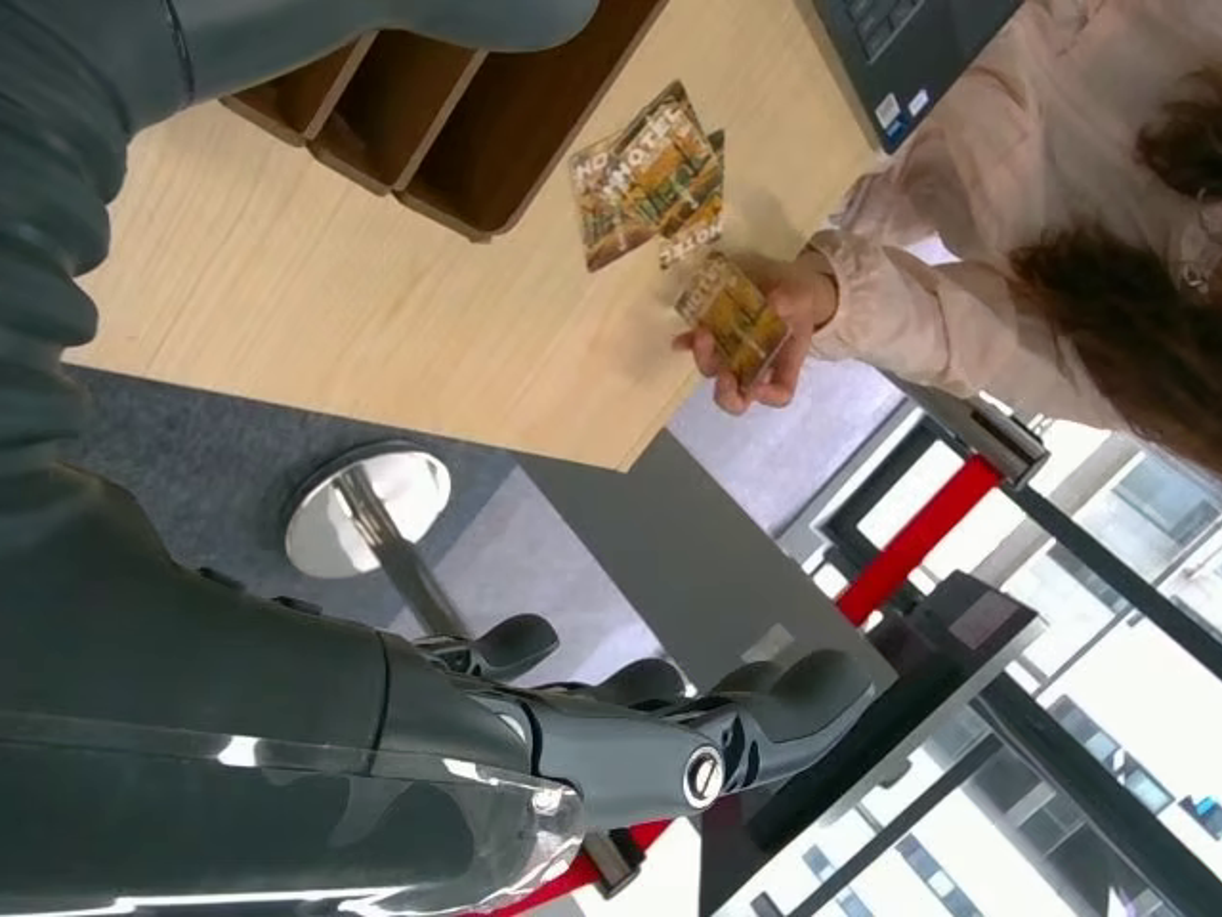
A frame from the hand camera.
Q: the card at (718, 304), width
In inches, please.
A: Approximately 1.8 inches.
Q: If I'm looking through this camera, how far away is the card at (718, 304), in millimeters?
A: It's 602 millimeters away.
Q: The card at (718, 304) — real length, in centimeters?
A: Around 8.3 centimeters, longest side.
